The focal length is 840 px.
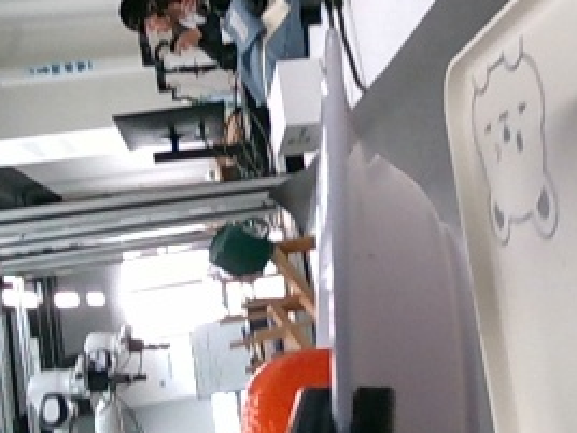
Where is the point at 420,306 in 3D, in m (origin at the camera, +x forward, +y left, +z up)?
(0.170, -0.027, -0.018)

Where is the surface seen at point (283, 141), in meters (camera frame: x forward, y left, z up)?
(1.259, 0.005, 0.114)

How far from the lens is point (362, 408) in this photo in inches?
5.99

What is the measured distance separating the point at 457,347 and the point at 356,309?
0.071 ft

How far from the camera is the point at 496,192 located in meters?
0.465

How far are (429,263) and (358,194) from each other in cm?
2.5

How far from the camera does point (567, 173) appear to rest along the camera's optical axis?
363mm

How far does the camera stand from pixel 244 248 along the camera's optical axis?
120.0 centimetres

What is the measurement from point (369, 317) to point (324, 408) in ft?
0.078

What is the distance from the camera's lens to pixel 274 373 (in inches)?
8.81

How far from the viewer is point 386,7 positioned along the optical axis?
744 mm

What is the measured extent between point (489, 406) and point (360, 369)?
1.274 feet

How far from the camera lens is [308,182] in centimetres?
135.1

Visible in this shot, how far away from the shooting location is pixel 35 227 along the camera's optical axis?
1.491 m

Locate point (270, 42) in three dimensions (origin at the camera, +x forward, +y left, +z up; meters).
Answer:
(1.256, 0.026, 0.264)

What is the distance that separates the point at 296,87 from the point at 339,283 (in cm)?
101.8

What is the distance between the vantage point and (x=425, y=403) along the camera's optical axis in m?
0.157
